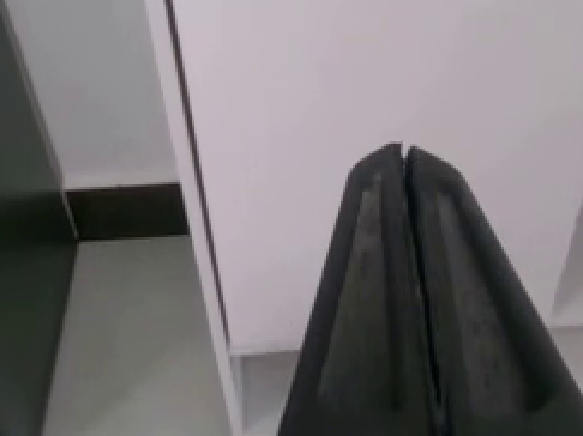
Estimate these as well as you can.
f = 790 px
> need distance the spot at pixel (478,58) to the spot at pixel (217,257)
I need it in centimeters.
Around 19.1 centimeters, point to point.
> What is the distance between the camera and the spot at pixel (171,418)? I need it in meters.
Approximately 0.647 meters.
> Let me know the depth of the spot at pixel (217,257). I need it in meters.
Close to 0.469 meters.
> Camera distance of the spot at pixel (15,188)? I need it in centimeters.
63.3 centimeters or so.
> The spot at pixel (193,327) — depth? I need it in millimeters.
712 millimeters from the camera.
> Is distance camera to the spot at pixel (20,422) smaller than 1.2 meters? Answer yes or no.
yes
